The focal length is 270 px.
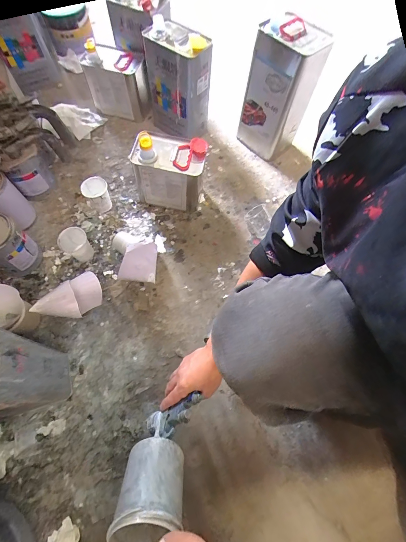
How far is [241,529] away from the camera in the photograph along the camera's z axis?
1.627 ft

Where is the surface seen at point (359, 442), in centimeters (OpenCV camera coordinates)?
(31.0, 34.0, 53.4)

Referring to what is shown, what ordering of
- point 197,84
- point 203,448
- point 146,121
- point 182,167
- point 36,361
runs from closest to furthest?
point 36,361 → point 203,448 → point 182,167 → point 197,84 → point 146,121

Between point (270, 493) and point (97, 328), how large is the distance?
50.2cm

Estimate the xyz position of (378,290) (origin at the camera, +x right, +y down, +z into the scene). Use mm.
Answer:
(122, 13, 189)

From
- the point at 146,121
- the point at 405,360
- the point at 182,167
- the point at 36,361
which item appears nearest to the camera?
the point at 405,360

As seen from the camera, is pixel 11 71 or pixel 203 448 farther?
pixel 11 71

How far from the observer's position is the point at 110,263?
2.316 feet

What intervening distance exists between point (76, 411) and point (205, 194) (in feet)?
2.13

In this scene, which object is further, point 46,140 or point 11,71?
point 11,71

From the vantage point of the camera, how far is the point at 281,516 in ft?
1.67

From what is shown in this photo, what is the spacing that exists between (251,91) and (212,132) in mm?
188

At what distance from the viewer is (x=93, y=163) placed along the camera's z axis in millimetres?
842

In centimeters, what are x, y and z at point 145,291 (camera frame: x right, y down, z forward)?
(-14.9, 5.3, 68.3)

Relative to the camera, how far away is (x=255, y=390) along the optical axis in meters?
0.24

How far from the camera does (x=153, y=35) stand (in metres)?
0.70

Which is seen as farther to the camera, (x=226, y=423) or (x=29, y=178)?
(x=29, y=178)

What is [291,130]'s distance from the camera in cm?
82.1

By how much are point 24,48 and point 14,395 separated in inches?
40.08

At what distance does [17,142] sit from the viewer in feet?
2.10

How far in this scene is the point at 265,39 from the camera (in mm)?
672

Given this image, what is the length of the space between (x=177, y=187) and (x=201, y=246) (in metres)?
0.17

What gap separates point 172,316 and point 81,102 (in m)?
0.82
